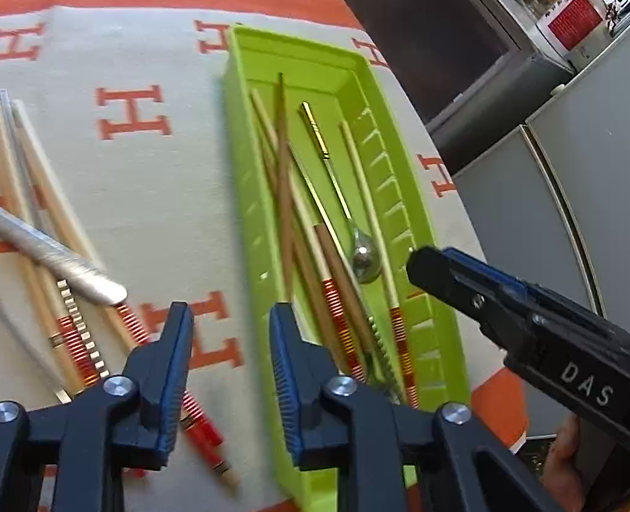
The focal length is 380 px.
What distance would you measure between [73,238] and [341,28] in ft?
1.146

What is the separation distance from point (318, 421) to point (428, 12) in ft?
2.506

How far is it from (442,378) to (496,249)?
49.2 cm

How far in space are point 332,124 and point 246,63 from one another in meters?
0.084

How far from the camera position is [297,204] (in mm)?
245

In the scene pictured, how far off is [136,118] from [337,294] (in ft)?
0.564

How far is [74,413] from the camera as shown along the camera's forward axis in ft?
0.199

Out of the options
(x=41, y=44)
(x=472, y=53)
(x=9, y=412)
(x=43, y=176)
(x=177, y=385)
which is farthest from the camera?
(x=472, y=53)

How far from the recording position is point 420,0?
61.5cm

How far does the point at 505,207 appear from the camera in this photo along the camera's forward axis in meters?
0.615

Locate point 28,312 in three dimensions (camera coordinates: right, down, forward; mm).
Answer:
(-141, 34, 152)

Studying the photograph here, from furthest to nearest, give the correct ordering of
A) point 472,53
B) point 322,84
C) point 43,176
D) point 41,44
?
point 472,53, point 322,84, point 41,44, point 43,176

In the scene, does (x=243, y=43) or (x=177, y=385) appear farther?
(x=243, y=43)

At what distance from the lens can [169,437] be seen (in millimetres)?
68

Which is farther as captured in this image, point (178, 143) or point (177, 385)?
point (178, 143)

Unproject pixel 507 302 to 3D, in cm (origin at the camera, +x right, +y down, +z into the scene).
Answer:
(7.7, 2.0, 13.7)

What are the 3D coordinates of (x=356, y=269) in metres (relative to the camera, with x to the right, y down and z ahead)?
(0.028, 0.009, 0.256)

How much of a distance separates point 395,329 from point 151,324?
15.7cm

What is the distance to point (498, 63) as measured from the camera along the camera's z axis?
0.539 meters

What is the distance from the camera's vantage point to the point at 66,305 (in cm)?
16.0

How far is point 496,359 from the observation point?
0.310m

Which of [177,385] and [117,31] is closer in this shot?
[177,385]

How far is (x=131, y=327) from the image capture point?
174 mm
